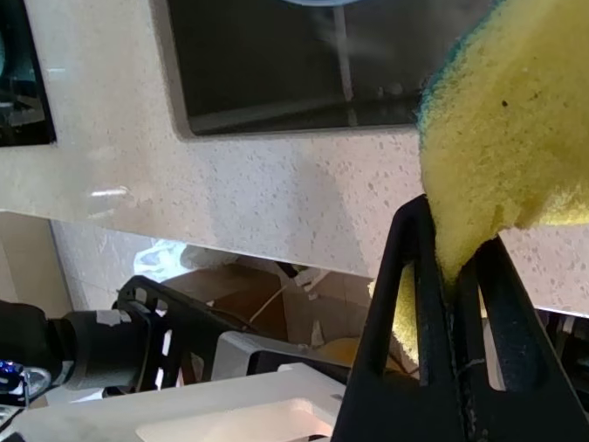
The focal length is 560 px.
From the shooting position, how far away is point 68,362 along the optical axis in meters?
0.619

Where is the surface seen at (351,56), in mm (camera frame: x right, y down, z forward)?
(67, -188, 654)

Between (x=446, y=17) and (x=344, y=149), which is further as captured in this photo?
(x=446, y=17)

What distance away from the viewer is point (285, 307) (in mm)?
2029

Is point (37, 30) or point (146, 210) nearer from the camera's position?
point (146, 210)

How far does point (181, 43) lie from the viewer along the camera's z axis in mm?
549

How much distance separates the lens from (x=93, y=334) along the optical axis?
0.637m

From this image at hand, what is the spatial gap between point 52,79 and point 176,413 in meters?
0.504

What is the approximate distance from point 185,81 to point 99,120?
6.22 inches

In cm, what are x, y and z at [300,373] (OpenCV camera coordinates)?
(0.6, 13.4, 49.8)

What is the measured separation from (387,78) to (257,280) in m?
1.409

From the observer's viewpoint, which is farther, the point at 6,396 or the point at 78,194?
the point at 78,194

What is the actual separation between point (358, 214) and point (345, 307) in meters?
1.465

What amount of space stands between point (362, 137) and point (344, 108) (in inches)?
10.81

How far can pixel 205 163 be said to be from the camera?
1.703 feet

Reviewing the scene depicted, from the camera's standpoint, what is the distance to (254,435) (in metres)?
0.419

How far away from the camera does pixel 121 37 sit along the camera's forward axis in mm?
584

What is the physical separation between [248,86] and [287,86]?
0.165 ft

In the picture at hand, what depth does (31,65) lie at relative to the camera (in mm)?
764

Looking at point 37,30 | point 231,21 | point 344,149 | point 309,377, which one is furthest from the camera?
point 37,30

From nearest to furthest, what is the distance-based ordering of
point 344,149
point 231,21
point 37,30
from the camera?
point 344,149 < point 231,21 < point 37,30

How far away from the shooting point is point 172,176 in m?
0.568

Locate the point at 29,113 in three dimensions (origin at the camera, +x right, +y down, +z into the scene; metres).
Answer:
(-0.343, -0.141, 0.816)
